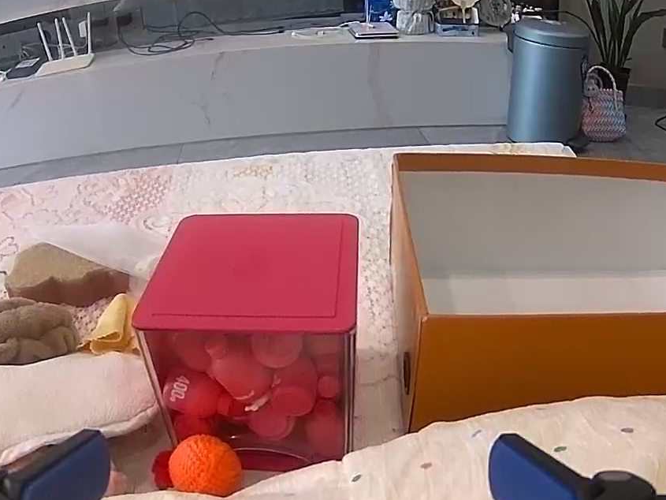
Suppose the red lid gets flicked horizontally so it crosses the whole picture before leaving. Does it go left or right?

right

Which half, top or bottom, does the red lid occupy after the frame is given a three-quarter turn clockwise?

bottom

